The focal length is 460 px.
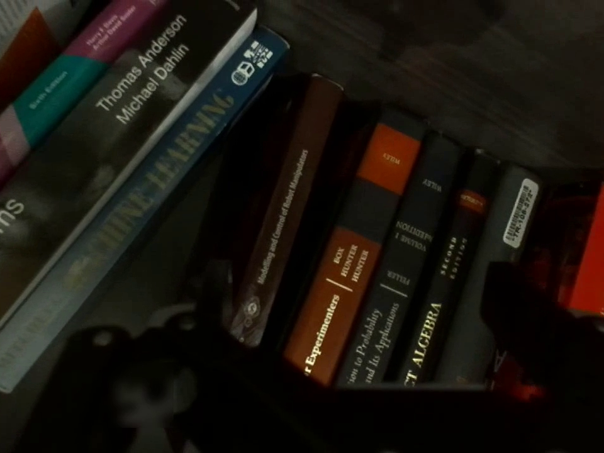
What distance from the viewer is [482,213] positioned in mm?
294

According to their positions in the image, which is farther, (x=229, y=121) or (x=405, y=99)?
(x=405, y=99)

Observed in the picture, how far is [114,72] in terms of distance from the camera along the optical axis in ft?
0.692

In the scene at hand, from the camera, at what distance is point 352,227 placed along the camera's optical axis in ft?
0.868

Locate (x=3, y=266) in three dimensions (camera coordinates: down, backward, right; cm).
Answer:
(1.7, -19.0, -12.8)

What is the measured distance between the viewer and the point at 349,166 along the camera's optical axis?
0.280 meters

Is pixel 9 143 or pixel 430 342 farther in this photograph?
pixel 430 342

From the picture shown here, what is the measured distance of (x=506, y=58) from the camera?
219 mm

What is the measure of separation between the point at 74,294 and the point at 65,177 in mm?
55

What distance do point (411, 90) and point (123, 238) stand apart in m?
0.177

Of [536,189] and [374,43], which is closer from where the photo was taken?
[374,43]

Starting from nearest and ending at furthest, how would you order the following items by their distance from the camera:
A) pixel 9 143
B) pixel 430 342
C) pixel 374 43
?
pixel 9 143
pixel 374 43
pixel 430 342

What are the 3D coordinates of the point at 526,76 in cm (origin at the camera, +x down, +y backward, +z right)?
(-7.1, -22.5, 10.6)

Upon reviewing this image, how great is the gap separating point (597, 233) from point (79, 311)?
288 millimetres

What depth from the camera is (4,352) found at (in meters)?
0.201

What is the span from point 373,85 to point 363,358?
0.159 metres

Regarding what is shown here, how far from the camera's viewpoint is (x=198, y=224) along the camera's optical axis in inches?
15.26

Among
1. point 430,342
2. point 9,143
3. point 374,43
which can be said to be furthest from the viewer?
point 430,342

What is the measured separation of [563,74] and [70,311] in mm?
251

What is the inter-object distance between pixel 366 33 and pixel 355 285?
0.133 metres

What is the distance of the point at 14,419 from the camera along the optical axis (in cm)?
34.4

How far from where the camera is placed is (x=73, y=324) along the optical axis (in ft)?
0.740

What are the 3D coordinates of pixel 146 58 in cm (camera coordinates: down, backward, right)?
(-8.0, -21.5, -7.4)
